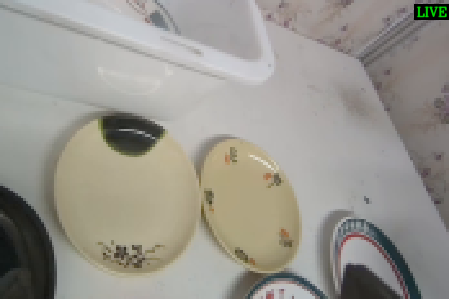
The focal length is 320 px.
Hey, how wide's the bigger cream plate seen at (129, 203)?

Approximately 14.6 cm

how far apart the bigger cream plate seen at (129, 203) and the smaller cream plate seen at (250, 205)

Approximately 16.1 cm

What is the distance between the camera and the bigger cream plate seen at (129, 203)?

Approximately 31.8 cm

